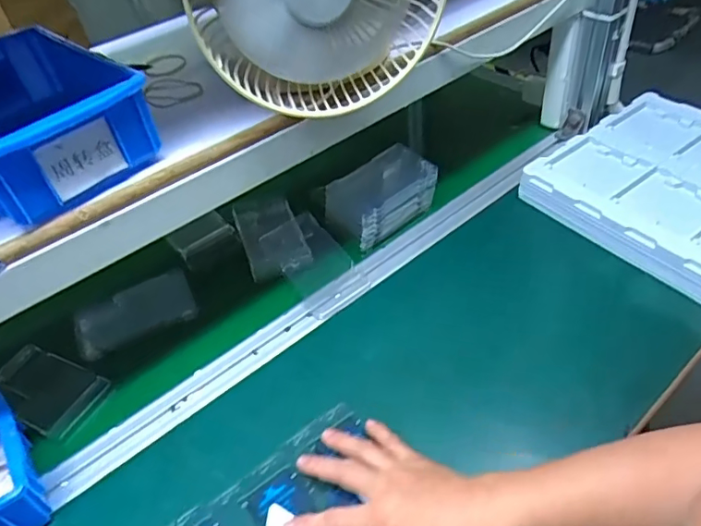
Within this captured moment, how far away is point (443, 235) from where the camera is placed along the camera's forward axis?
683 mm

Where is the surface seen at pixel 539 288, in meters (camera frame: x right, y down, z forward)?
(0.222, 0.030, 0.623)

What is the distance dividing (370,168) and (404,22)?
0.727 feet

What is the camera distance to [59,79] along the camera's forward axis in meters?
0.516

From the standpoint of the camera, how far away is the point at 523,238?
667mm

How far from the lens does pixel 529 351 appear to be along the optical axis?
0.558 m

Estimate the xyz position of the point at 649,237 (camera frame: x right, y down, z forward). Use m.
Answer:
(0.322, -0.028, 0.570)

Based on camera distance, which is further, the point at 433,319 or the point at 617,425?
the point at 433,319

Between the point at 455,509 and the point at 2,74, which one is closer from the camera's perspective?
the point at 455,509

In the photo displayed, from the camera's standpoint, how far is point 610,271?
599 millimetres

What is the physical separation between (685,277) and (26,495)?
0.637 meters

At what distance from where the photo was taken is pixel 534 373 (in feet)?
1.767

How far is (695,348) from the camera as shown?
1.736 ft

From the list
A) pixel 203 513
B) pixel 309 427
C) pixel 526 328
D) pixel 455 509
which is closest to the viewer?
pixel 455 509

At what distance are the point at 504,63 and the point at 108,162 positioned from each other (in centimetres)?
45.4

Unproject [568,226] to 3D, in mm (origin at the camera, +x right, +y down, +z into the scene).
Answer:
(262, -43, 638)

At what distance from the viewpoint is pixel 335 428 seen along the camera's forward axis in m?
0.500

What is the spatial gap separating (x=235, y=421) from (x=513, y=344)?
293mm

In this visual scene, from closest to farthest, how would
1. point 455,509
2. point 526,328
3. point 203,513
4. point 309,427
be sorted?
point 455,509 < point 203,513 < point 309,427 < point 526,328

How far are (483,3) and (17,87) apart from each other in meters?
0.459

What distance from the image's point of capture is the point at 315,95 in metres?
0.491

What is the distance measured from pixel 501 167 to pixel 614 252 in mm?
220

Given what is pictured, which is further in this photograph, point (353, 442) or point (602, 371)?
point (602, 371)
